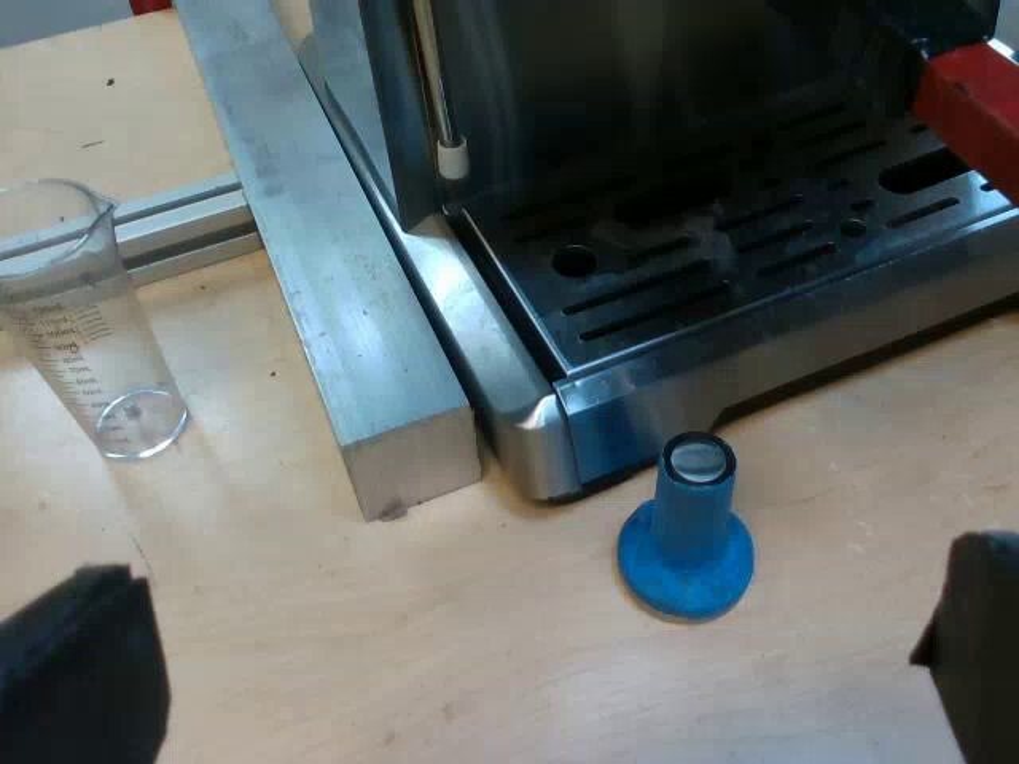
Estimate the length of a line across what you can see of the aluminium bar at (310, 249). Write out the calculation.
True size ≈ 5.0 cm
Edges: (271, 264), (379, 224)
Size in pixels = √((379 - 271)² + (264 - 224)²) = 115 px
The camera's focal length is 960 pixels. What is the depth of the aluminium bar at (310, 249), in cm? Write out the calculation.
Depth = focal length × true size / size in pixels = 960 × 5.0 / 115 = 41.7 cm
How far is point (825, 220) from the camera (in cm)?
40.7
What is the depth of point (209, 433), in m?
0.431
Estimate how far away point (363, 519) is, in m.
0.395
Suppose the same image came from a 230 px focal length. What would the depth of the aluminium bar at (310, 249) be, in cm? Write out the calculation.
Depth = focal length × true size / size in pixels = 230 × 5.0 / 115 = 10.0 cm
